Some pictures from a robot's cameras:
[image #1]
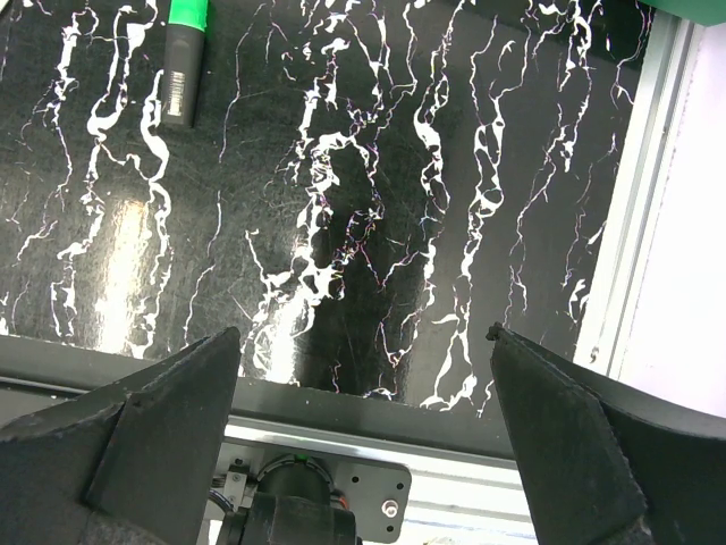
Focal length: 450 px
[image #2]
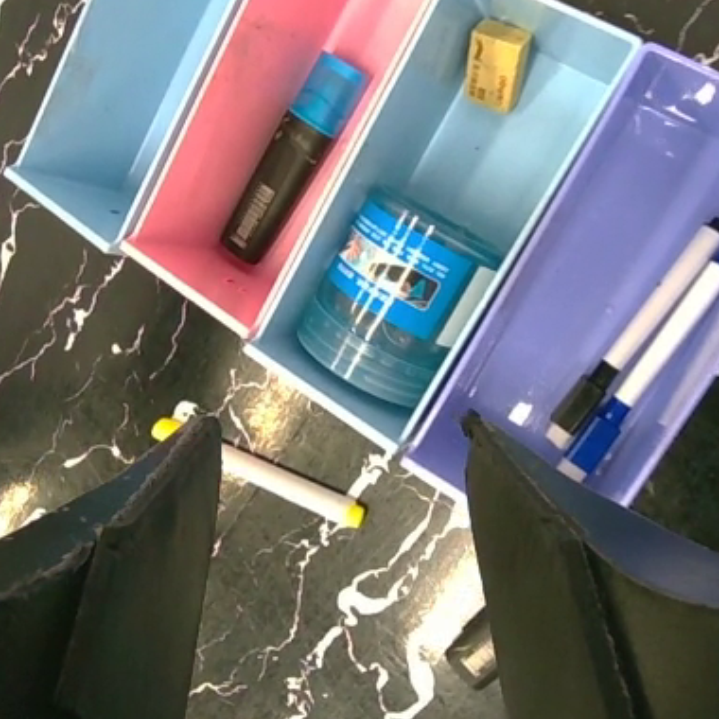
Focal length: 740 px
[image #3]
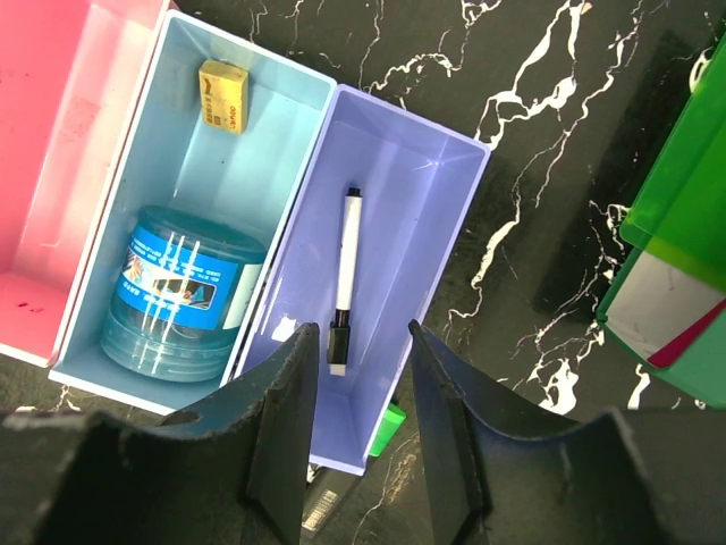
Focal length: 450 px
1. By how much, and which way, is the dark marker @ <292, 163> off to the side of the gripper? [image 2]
Left 2.3cm
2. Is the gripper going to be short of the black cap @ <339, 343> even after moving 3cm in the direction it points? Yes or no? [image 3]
Yes
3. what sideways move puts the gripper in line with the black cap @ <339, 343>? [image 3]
Left 1.5cm
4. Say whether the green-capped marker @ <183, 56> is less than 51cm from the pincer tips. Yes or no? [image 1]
Yes
